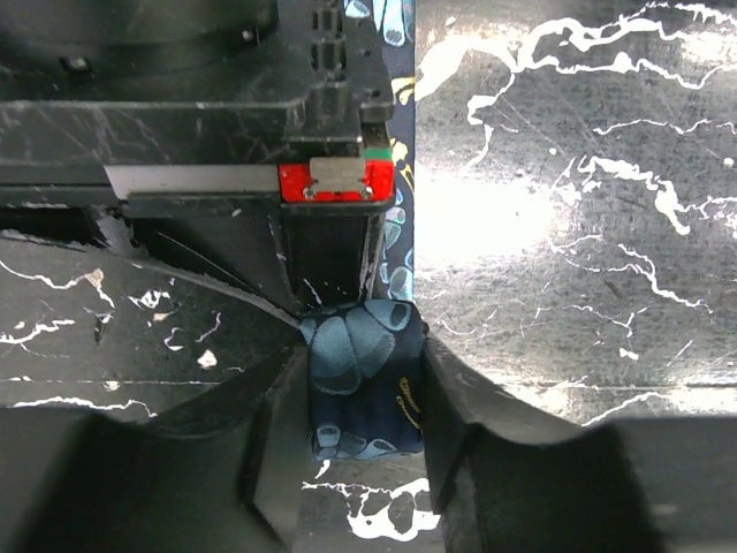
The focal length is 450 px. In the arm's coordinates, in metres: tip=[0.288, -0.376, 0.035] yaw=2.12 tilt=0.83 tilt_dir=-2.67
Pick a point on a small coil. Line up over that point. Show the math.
Small coil: pixel (363, 386)
Spot straight below the gripper: (364, 338)
Gap right in the image ≈ -0.002 m
Gap up in the image ≈ -0.009 m
Image right, in the arm's axes = (cos(yaw), sin(yaw)) = (cos(2.12), sin(2.12)) = (-0.522, 0.853)
Image up, in the arm's axes = (-sin(yaw), cos(yaw)) = (-0.853, -0.522)
Move = gap right × image right + gap up × image up = -0.002 × (-0.522, 0.853) + (-0.009) × (-0.853, -0.522) = (0.009, 0.003) m
Target = tip + move = (0.288, -0.376) + (0.009, 0.003) = (0.297, -0.373) m
Length of the move = √(0.009² + 0.003²) = 0.009 m
Lined up before moving (within 0.02 m)? 0.009 < 0.02, so yes
